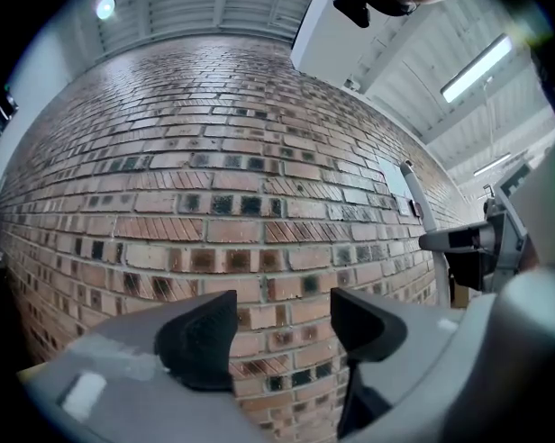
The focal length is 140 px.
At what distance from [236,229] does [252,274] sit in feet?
0.330

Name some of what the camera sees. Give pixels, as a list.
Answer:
- broom handle [424, 217]

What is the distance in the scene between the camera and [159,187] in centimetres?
26.4

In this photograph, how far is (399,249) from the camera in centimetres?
39.9

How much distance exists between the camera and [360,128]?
59.6 centimetres

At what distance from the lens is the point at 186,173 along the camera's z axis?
0.291 m

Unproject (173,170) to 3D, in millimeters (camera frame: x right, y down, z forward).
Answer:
(-263, -128, 285)

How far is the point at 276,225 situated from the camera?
30.9 centimetres

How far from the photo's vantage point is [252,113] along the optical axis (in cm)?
41.1

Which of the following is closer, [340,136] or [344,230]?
[344,230]

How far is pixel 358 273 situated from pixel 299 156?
38.5cm

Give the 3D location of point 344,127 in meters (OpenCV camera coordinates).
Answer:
(0.323, -0.461, 0.540)

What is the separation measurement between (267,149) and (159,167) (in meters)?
0.299

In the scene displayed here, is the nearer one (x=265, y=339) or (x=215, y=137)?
(x=265, y=339)

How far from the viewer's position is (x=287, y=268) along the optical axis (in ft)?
0.939

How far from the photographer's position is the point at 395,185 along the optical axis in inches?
20.07

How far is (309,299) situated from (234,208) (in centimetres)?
26.5

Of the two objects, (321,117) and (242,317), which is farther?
(321,117)
